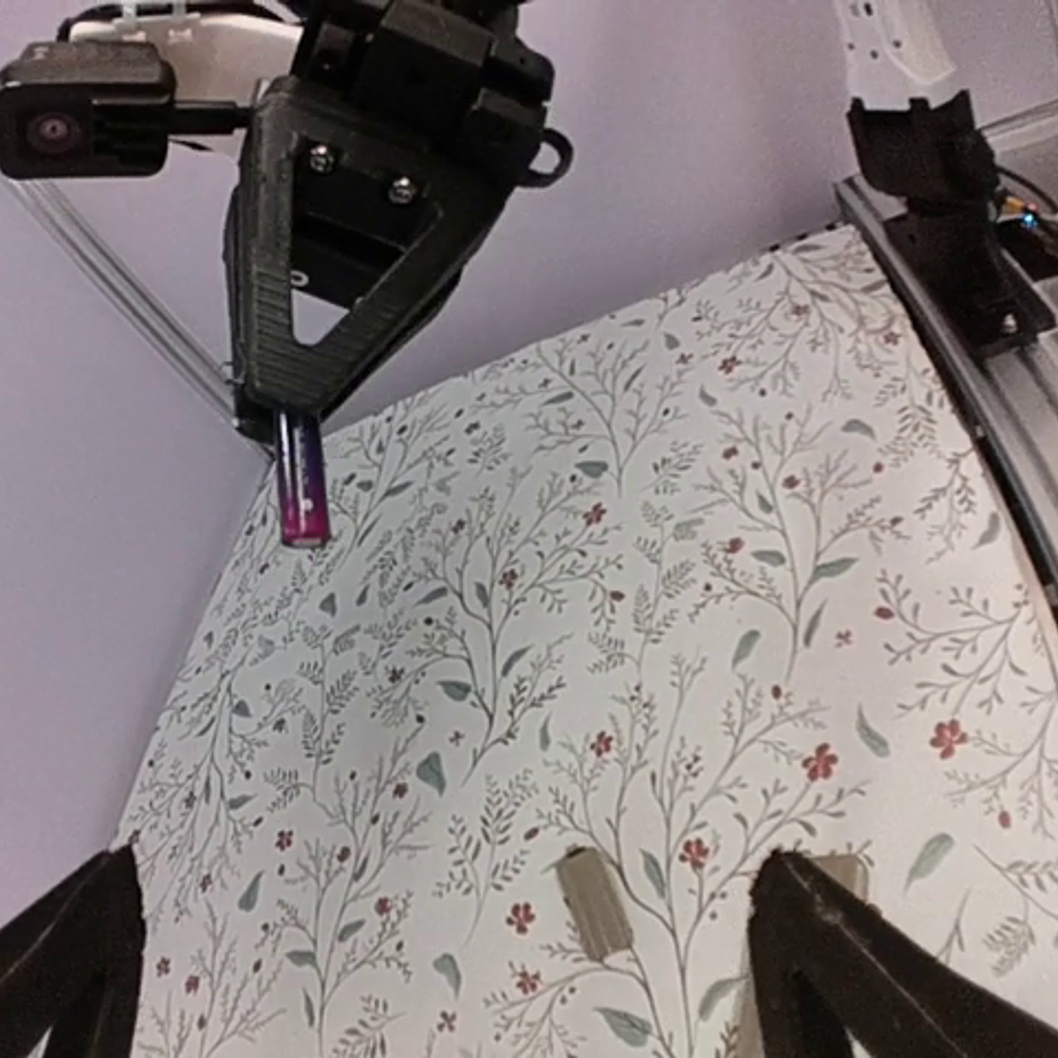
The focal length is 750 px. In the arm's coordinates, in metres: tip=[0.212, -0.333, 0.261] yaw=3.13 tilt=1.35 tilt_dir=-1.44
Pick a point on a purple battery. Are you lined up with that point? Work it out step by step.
Purple battery: at (305, 516)
Where the gripper would land if lowered straight down: (782, 1052)
Offset right in the image: about -0.020 m
Offset up in the image: about 0.075 m
Image right, in the arm's axes = (cos(yaw), sin(yaw)) = (cos(3.13), sin(3.13)) = (-1.000, 0.012)
Image up, in the arm's axes = (-sin(yaw), cos(yaw)) = (-0.012, -1.000)
Move = offset right * image right + offset up * image up = -0.020 * (-1.000, 0.012) + 0.075 * (-0.012, -1.000) = (0.019, -0.075) m
New position = tip + move = (0.212, -0.333) + (0.019, -0.075) = (0.231, -0.408) m
Length of the move = sqrt(0.019^2 + (-0.075)^2) = 0.077 m
Lined up (within 0.02 m)? 0.077 >= 0.02, so no
